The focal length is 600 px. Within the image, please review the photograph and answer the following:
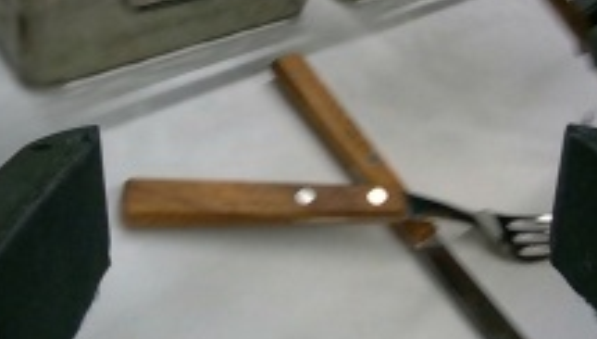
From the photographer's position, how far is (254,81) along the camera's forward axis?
266 mm

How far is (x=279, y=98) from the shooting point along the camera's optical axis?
0.265 meters

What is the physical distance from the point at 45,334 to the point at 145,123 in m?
0.160

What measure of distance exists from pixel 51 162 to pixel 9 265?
2.0cm

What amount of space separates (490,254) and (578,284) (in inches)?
6.28

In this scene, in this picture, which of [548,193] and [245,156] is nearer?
[245,156]

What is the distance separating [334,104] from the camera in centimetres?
25.6

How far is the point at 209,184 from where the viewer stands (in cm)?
20.7

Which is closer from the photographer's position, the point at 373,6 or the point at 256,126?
the point at 256,126

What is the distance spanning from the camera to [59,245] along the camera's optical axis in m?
0.080

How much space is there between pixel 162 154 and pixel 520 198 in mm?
163

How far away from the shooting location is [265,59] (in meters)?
0.279

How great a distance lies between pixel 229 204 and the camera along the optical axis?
0.665 feet

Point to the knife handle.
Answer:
[334,126]

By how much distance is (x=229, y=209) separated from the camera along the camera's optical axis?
7.95 inches

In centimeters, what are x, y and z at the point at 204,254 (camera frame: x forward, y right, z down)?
(20.4, -3.2, 2.8)

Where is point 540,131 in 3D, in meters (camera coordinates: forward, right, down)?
(0.320, 0.127, -0.020)

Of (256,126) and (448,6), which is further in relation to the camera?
(448,6)

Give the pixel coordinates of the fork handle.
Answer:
(251,201)
